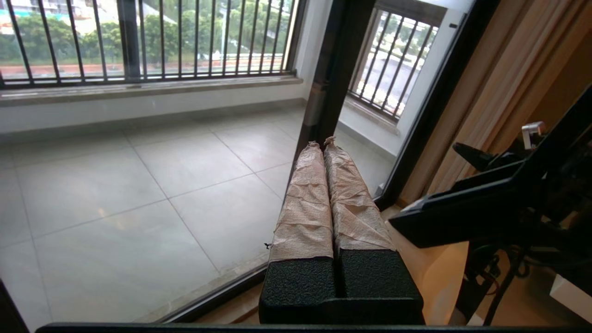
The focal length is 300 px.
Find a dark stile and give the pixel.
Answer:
(335,78)

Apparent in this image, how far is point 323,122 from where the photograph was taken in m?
0.939

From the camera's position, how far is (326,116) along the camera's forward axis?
93.1 cm
